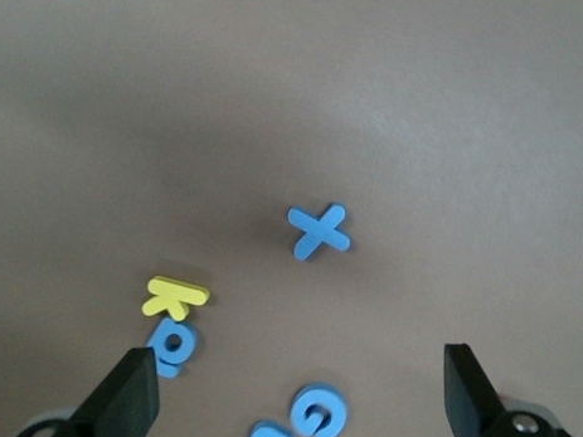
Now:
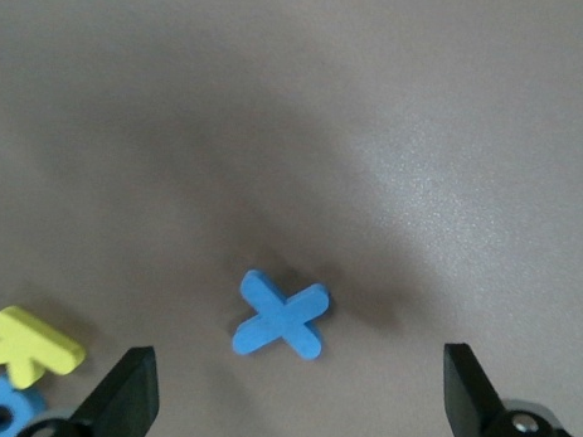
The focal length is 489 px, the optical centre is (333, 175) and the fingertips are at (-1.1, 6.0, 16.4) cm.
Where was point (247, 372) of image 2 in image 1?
[310, 271]
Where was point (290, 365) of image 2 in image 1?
[333, 258]
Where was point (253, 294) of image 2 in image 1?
[297, 221]
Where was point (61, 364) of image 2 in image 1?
[197, 299]
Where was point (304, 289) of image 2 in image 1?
[328, 209]
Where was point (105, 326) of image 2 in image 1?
[213, 270]
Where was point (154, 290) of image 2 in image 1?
[235, 239]
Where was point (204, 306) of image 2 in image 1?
[270, 239]
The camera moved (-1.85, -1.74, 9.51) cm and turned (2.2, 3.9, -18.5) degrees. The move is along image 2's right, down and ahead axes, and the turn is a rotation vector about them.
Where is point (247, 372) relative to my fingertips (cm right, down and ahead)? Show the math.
In image 1: (310, 271)
Lens distortion: small
With the camera's turn undone = (310, 271) rotated by (-2.2, -3.9, 18.5) degrees = (244, 273)
Shift in y = 273 − 372 = -99 px
Pixels from centre = 273 − 175 = 98 px
Depth = (focal length × move down − pixels from centre × move ahead) / shift = (489 × (-1.74) − 98 × 9.51) / (-99) = (-850.86 − 931.98) / (-99) = -1782.84 / (-99) = 18.0 cm
Right of the camera = (x − centre x) × depth / focal length = (247 − 333) × 18.0 / 489 = -3.2 cm
Down from the camera = (y − centre y) × depth / focal length = (372 − 175) × 18.0 / 489 = 7.3 cm
Offset = (right, down, depth) − fingertips = (-3.2, 7.3, 18.0) − (-1.1, 6.0, 16.4) = (-2.1, 1.3, 1.6) cm
Would closing now pinch that exact spot? maybe
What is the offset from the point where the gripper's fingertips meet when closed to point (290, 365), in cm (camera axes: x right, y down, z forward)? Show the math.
In image 1: (333, 258)
Lens distortion: small
With the camera's turn undone = (333, 258) rotated by (-2.2, -3.9, 18.5) degrees = (270, 268)
Shift in y = 268 − 365 = -97 px
Pixels from centre = 268 − 175 = 93 px
Depth = (focal length × move down − pixels from centre × move ahead) / shift = (489 × (-1.74) − 93 × 9.51) / (-97) = (-850.86 − 884.43) / (-97) = -1735.29 / (-97) = 17.9 cm
Right of the camera = (x − centre x) × depth / focal length = (290 − 333) × 17.9 / 489 = -1.6 cm
Down from the camera = (y − centre y) × depth / focal length = (365 − 175) × 17.9 / 489 = 7.0 cm
Offset = (right, down, depth) − fingertips = (-1.6, 7.0, 17.9) − (-1.1, 6.0, 16.4) = (-0.5, 1.0, 1.5) cm
Would closing now pinch that exact spot? maybe
